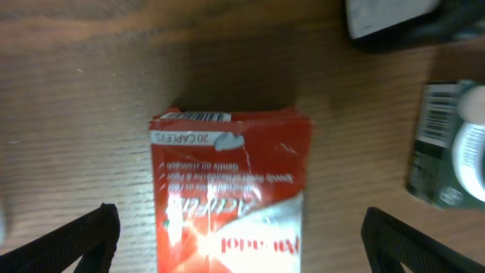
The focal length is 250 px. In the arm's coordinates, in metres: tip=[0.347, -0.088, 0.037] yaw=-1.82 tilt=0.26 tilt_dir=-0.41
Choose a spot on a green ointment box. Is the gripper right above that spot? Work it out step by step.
Green ointment box: at (445, 181)
Going straight down, the gripper lands at: (238, 208)
Offset right in the picture ≈ 0.102 m
Offset up in the picture ≈ 0.008 m
Picture right, in the arm's axes = (cos(yaw), sin(yaw)) = (cos(-1.82), sin(-1.82)) = (-0.247, -0.969)
Picture up, in the arm's axes = (-sin(yaw), cos(yaw)) = (0.969, -0.247)
Move = offset right × picture right + offset up × picture up = 0.102 × (-0.247, -0.969) + 0.008 × (0.969, -0.247) = (-0.017, -0.101) m
Goal = tip + move = (0.347, -0.088) + (-0.017, -0.101) = (0.330, -0.189) m
Distance to move = √((-0.017)² + (-0.101)²) = 0.102 m
Lined up (within 0.02 m)? 0.102 ≥ 0.02, so no
